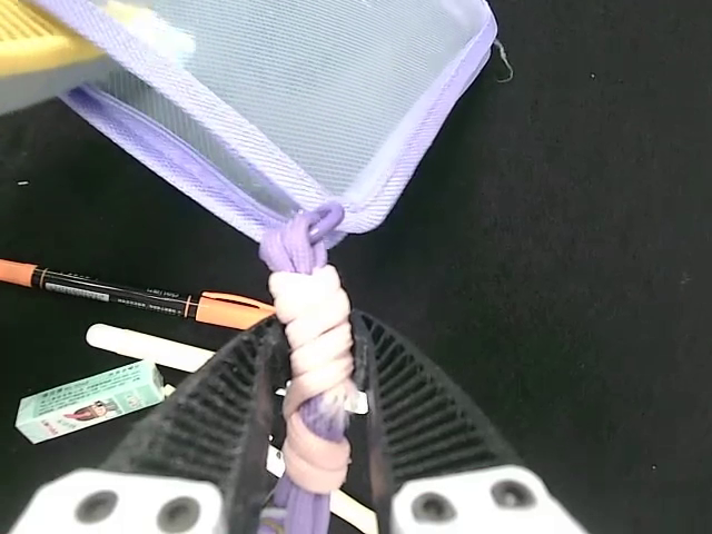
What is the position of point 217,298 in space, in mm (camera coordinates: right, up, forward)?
(-67, -19, 255)

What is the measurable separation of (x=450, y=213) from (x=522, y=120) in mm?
72

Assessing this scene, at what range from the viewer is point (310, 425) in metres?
0.12

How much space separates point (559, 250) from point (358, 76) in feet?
0.51

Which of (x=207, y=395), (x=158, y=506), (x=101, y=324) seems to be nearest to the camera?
(x=158, y=506)

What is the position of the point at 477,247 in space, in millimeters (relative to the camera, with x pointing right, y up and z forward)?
(73, 8, 289)

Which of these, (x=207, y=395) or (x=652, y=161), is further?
(x=652, y=161)

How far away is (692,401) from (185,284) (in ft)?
1.01

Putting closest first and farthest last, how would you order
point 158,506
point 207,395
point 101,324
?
1. point 158,506
2. point 207,395
3. point 101,324

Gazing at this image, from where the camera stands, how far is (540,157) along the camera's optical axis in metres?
0.30

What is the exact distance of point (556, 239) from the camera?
29.8cm

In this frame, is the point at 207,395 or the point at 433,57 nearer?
the point at 207,395

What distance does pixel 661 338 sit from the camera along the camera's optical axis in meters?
0.31

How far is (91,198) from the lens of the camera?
0.25m

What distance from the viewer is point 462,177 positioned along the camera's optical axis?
0.949ft

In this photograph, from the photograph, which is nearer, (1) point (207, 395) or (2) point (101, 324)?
(1) point (207, 395)

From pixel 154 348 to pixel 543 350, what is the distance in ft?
0.70

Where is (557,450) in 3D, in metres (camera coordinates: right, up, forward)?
(0.120, -0.108, 0.291)

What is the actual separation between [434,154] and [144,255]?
0.17 m

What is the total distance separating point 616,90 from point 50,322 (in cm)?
34.1

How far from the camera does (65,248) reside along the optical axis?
247mm

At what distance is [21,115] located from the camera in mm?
245

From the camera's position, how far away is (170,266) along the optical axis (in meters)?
0.26
